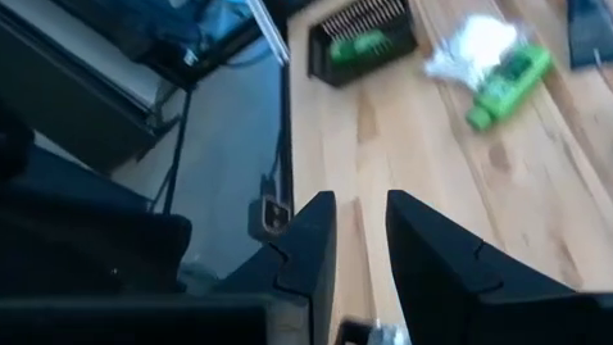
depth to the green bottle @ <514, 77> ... 40.3 centimeters.
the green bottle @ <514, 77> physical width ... 4.0 centimeters.
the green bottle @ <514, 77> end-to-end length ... 10.2 centimeters.
